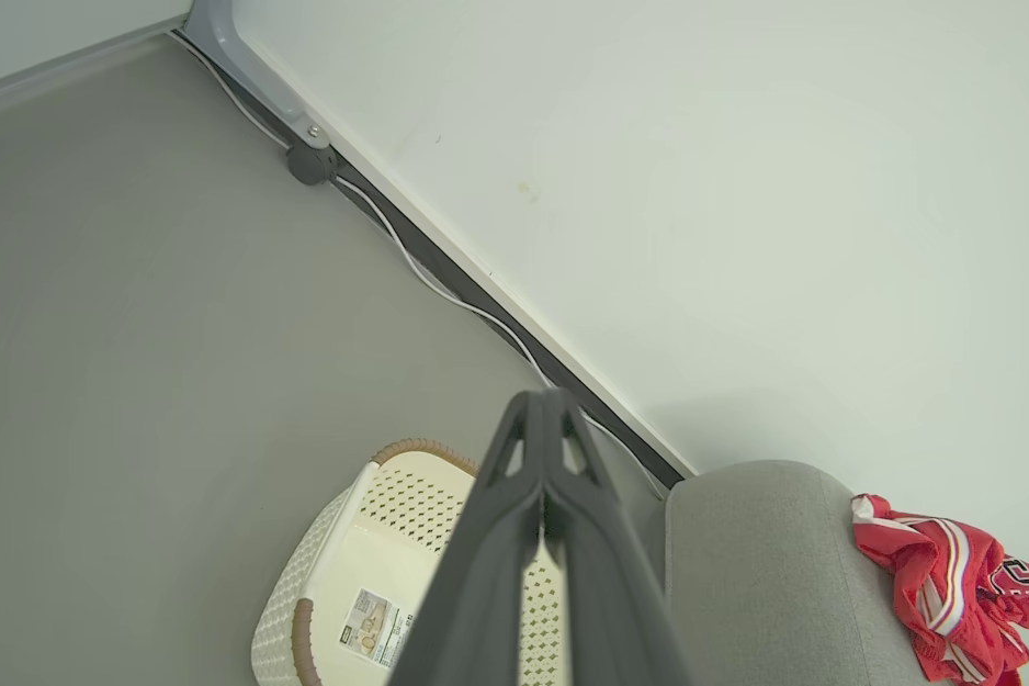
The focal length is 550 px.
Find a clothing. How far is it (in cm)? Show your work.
Position in the image: (950, 592)
Edge pixels: (912, 640), (985, 532)
Apparent span = sqrt((985 - 912)^2 + (640 - 532)^2) = 130 px
Actual span: about 12.4 cm
Depth = focal length * actual span / apparent span = 550 * 12.4 / 130 = 52.5 cm
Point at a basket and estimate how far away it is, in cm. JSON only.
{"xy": [360, 549], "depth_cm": 48.7}
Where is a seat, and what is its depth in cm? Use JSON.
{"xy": [788, 616], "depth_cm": 51.9}
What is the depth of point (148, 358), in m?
0.421
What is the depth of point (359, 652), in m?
0.451
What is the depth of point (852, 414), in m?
0.745
